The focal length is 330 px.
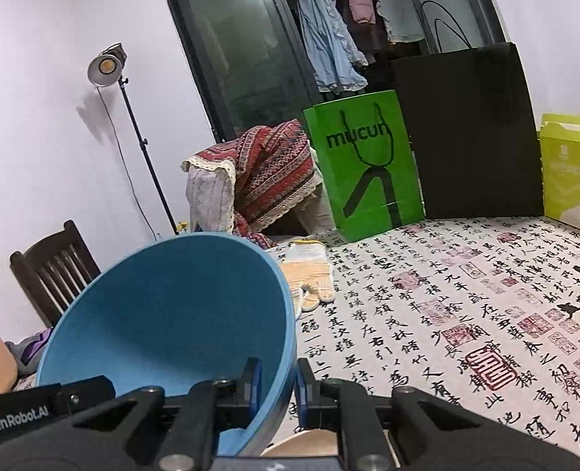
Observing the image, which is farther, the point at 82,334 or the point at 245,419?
the point at 82,334

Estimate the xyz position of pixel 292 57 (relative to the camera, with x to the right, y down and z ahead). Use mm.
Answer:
(24, -1149, 1930)

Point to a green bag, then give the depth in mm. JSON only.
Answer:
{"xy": [366, 169], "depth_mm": 623}

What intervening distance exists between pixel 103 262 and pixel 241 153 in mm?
832

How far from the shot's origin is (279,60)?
1.956 m

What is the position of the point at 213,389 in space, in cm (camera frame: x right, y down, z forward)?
(-2.2, 4.4, 8.7)

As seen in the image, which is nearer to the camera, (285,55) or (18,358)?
(18,358)

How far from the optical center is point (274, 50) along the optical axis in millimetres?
1935

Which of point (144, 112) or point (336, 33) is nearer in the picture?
point (144, 112)

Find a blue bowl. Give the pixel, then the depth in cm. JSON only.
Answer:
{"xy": [173, 318], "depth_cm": 19.1}

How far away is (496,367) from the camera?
261 mm

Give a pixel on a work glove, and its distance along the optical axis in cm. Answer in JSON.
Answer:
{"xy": [312, 277], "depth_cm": 52.6}

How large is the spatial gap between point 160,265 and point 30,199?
45.66 inches

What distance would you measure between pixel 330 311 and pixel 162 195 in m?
1.564

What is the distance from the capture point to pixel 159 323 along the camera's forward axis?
0.190 m

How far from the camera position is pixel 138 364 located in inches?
7.04

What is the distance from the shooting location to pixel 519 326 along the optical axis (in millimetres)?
297

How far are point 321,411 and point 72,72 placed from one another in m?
2.071

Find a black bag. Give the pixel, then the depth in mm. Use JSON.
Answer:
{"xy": [474, 134], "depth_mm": 542}

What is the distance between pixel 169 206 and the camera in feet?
5.949

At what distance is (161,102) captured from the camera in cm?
173.4
